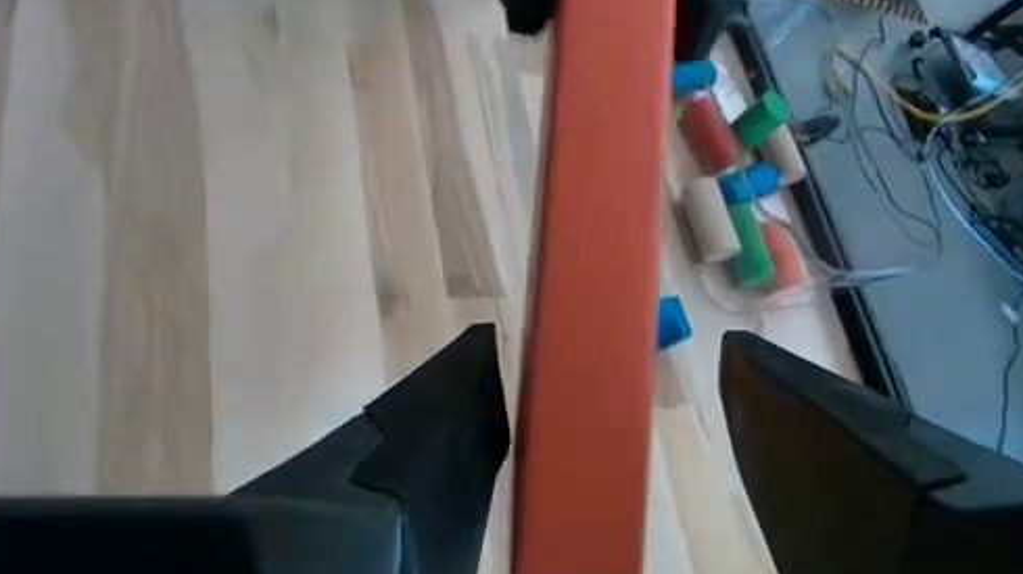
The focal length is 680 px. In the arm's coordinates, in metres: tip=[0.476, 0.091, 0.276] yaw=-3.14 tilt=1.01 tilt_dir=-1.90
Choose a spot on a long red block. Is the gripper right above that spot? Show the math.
Long red block: at (587, 389)
Spot straight below the gripper: (305, 559)
Offset right in the image ≈ -0.022 m, after correcting for the viewing angle (in raw pixels, the point is right of the landing spot)
Offset up in the image ≈ -0.018 m, after correcting for the viewing angle (in raw pixels, the point is above the landing spot)
Image right, in the arm's axes = (cos(yaw), sin(yaw)) = (cos(-3.14), sin(-3.14)) = (-1.000, -0.002)
Image up, in the arm's axes = (-sin(yaw), cos(yaw)) = (0.002, -1.000)
Move = offset right × image right + offset up × image up = -0.022 × (-1.000, -0.002) + (-0.018) × (0.002, -1.000) = (0.022, 0.018) m
Goal = tip + move = (0.476, 0.091) + (0.022, 0.018) = (0.498, 0.109) m
Distance to move = √(0.022² + 0.018²) = 0.028 m
Lined up (within 0.02 m)? 0.028 ≥ 0.02, so no
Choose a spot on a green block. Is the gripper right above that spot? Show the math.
Green block: at (754, 266)
Spot straight below the gripper: (305, 559)
Offset right in the image ≈ 0.289 m
Offset up in the image ≈ 0.226 m
Image right, in the arm's axes = (cos(yaw), sin(yaw)) = (cos(-3.14), sin(-3.14)) = (-1.000, -0.002)
Image up, in the arm's axes = (-sin(yaw), cos(yaw)) = (0.002, -1.000)
Move = offset right × image right + offset up × image up = 0.289 × (-1.000, -0.002) + 0.226 × (0.002, -1.000) = (-0.289, -0.227) m
Goal = tip + move = (0.476, 0.091) + (-0.289, -0.227) = (0.187, -0.136) m
Distance to move = √((-0.289)² + (-0.227)²) = 0.367 m
Lined up (within 0.02 m)? 0.367 ≥ 0.02, so no
